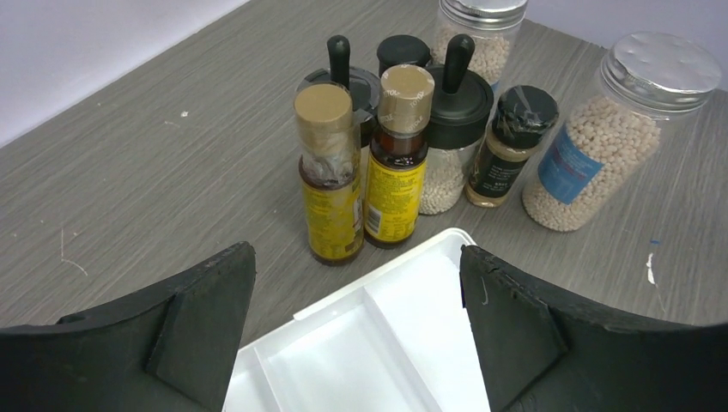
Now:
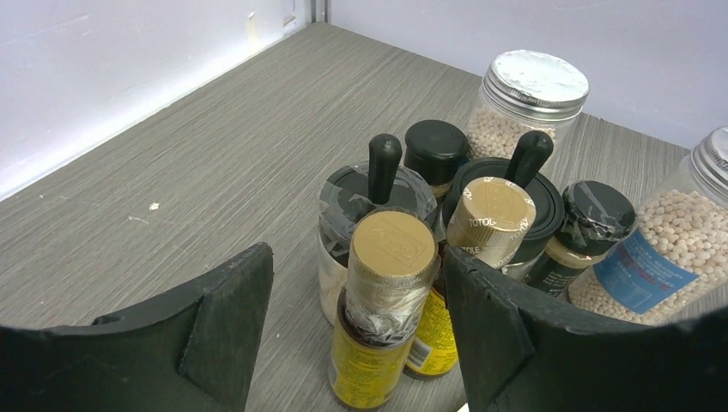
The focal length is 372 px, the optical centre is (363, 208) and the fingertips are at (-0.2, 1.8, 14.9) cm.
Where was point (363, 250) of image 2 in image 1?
[300, 106]
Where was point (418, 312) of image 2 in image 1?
[348, 162]
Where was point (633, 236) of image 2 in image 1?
[561, 134]
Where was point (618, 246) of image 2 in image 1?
[551, 145]
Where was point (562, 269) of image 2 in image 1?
[503, 163]
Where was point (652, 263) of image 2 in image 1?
[572, 157]
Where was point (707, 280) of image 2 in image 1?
[612, 169]
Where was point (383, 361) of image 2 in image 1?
[330, 204]
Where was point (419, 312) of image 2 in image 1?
[349, 163]
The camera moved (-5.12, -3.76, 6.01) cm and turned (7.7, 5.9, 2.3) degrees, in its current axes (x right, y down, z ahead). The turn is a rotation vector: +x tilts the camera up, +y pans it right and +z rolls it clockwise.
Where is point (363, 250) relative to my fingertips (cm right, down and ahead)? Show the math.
Match in image 1: (300, 106)
Lens distortion: small
Without the rotation = (300, 106) rotated by (-7.7, -5.9, -2.3) degrees = (259, 160)
Shift in x = 259 - 363 = -104 px
Pixels from centre = 259 - 363 = -104 px
Depth = (focal length × move right - pixels from centre × move ahead) / shift = (372 × (-5.12) - (-104) × 6.01) / (-104) = (-1904.64 - (-625.04)) / (-104) = -1279.6 / (-104) = 12.3 cm
Right of the camera = (x - centre x) × depth / focal length = (363 - 363) × 12.3 / 372 = 0.0 cm
Down from the camera = (y - centre y) × depth / focal length = (250 - 208) × 12.3 / 372 = 1.4 cm
From the fingertips = (right, down, depth) - fingertips = (0.0, 1.4, 12.3) - (-0.2, 1.8, 14.9) = (0.2, -0.4, -2.6) cm
Would the fingertips close on that exact spot? no
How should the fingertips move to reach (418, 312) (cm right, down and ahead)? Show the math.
Match in image 1: (348, 162)
Lens distortion: small
Without the rotation = (348, 162) rotated by (-7.7, -5.9, -2.3) degrees = (309, 213)
Shift in x = 309 - 418 = -109 px
Pixels from centre = 309 - 363 = -54 px
Depth = (focal length × move right - pixels from centre × move ahead) / shift = (372 × (-5.12) - (-54) × 6.01) / (-109) = (-1904.64 - (-324.54)) / (-109) = -1580.1 / (-109) = 14.5 cm
Right of the camera = (x - centre x) × depth / focal length = (418 - 363) × 14.5 / 372 = 2.1 cm
Down from the camera = (y - centre y) × depth / focal length = (312 - 208) × 14.5 / 372 = 4.1 cm
From the fingertips = (right, down, depth) - fingertips = (2.1, 4.1, 14.5) - (-0.2, 1.8, 14.9) = (2.3, 2.3, -0.4) cm
Would the fingertips close on that exact spot? maybe
